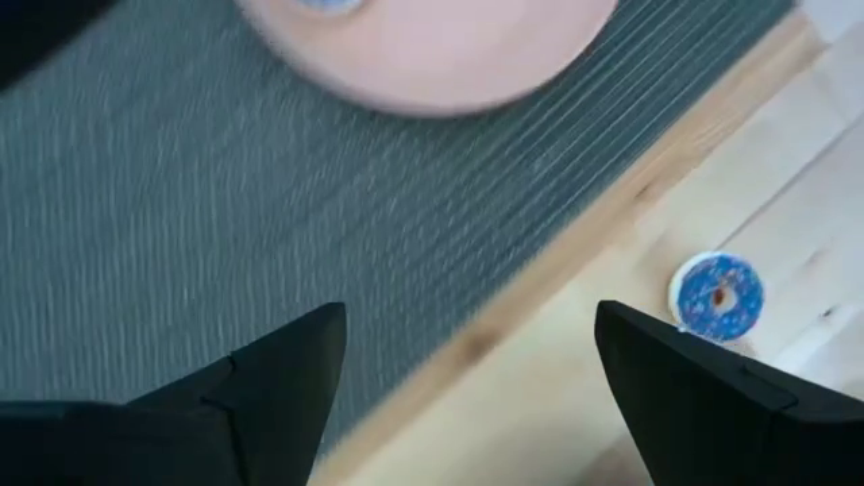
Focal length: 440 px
Suppose someone pokes the small blue donut located at [721, 294] so it slides right in the picture; does it go toward the centre or away from the centre of the frame?
away from the centre

With a left-right mirroring error, which side of the gripper would the small blue donut located at [721, 294] show up on in the camera image, right or left?
left

